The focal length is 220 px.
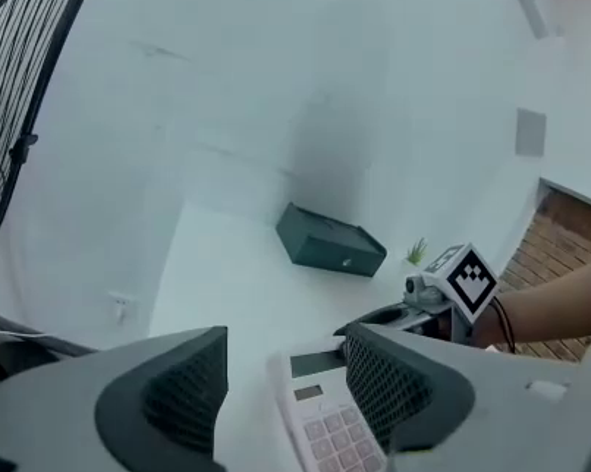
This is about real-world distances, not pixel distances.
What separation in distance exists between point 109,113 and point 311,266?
0.535m

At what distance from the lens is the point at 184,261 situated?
12.23 inches

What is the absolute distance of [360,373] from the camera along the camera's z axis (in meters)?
0.089

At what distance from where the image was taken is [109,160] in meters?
0.372

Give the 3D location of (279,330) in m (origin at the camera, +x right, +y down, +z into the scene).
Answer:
(-0.021, 0.128, 0.289)

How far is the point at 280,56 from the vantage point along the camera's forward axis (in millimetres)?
381

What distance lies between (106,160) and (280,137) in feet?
1.287

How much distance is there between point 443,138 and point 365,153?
0.330 metres

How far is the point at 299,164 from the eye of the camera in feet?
1.694

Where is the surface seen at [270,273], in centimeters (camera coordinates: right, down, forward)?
(-4.4, 6.7, 39.4)

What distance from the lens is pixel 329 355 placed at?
0.249 m

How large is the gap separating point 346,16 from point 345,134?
0.291m

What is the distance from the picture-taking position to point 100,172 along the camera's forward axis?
0.376 m

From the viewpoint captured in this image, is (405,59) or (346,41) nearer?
(346,41)

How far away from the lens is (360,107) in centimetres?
49.0

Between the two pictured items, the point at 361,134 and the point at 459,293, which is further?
the point at 361,134
